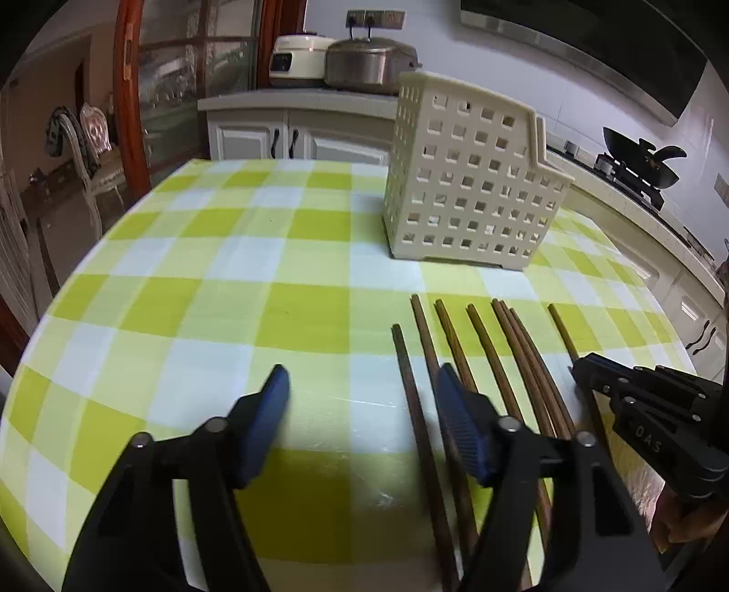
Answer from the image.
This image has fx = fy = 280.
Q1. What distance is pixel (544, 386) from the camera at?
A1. 153 mm

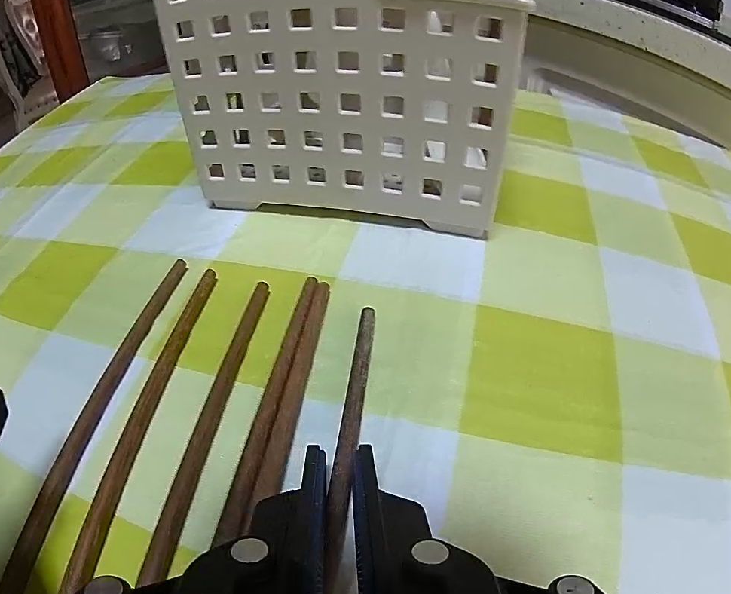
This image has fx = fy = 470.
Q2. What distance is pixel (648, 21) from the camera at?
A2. 332 mm

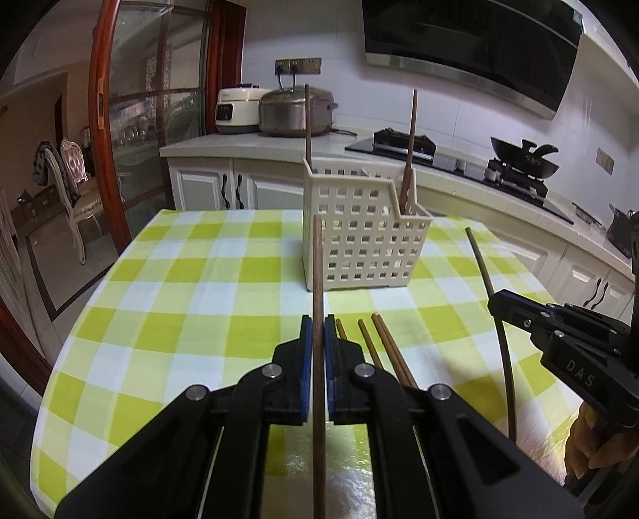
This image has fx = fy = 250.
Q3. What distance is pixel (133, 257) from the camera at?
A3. 334 mm

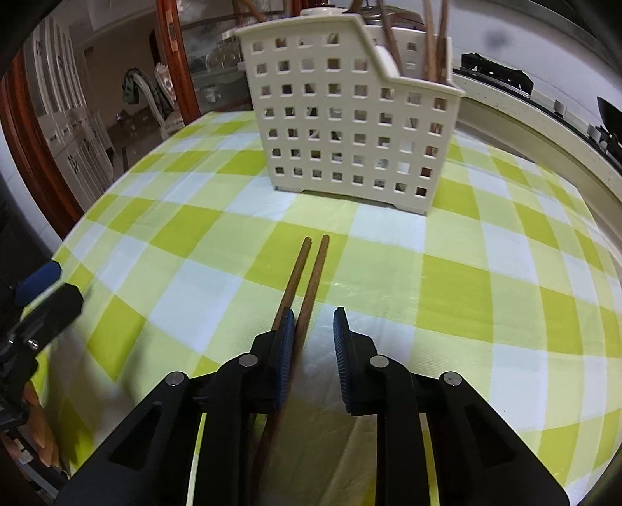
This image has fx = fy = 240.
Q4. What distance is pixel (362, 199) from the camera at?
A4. 199 mm

